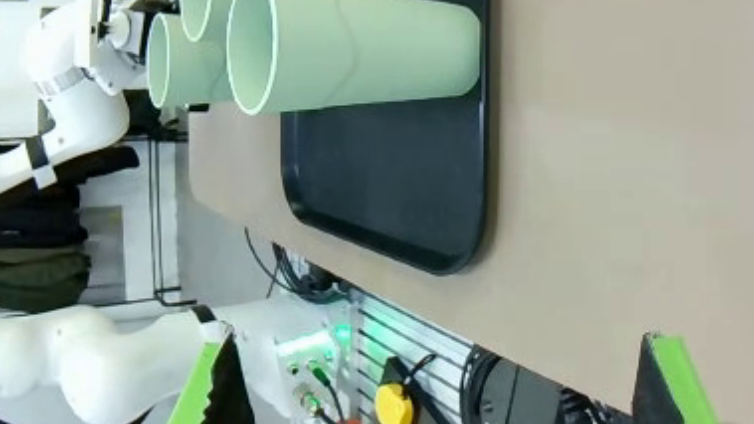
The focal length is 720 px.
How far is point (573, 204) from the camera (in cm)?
43.1
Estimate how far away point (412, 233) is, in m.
0.580
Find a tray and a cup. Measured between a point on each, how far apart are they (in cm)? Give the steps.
Tray: at (386, 178), depth ≈ 61.2 cm
Cup: at (311, 44), depth ≈ 40.8 cm
Gap across the image ≈ 8.9 cm
Depth gap = 61.2 − 40.8 = 20.4 cm
Straight-line distance = √(gap across the image² + depth gap²) = √(8.9² + 20.4²) = 22.3 cm
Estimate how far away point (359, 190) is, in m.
0.653
